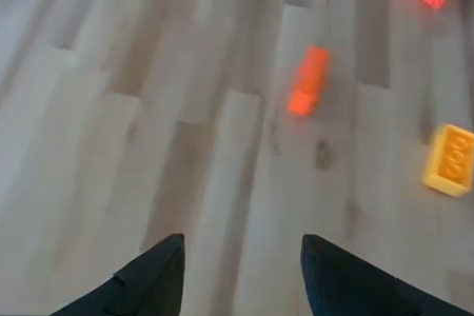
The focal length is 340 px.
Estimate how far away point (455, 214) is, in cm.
32.4
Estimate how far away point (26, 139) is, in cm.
33.3
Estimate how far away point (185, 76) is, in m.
0.370
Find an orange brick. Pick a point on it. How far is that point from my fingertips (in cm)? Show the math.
Where the fingertips would meet: pixel (249, 252), depth ≈ 11.0 cm
Orange brick: pixel (309, 78), depth ≈ 33.7 cm
Forward = object depth − fingertip depth = 33.7 − 11.0 = 22.7 cm
Right of the fingertips ≈ 8.1 cm
Down from the fingertips ≈ -13.2 cm
Total distance = √(forward² + right² + down²) = √(22.7² + 8.1² + (-13.2)²) = 27.5 cm
